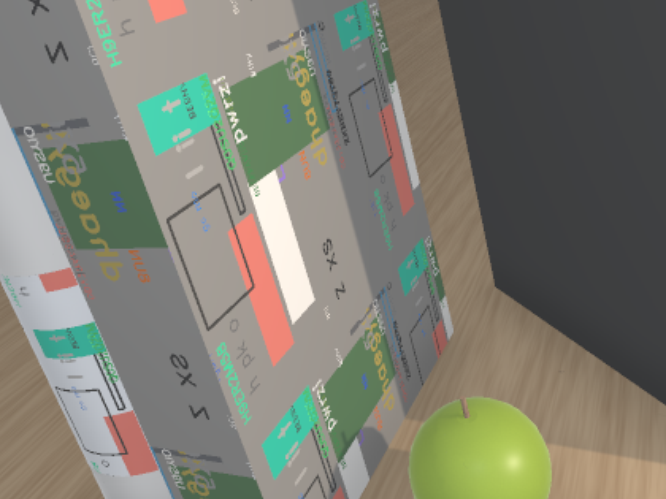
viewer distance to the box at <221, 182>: 28.5cm
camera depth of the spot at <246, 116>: 29.8cm
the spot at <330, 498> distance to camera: 35.1cm
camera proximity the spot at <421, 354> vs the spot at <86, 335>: the spot at <86, 335>
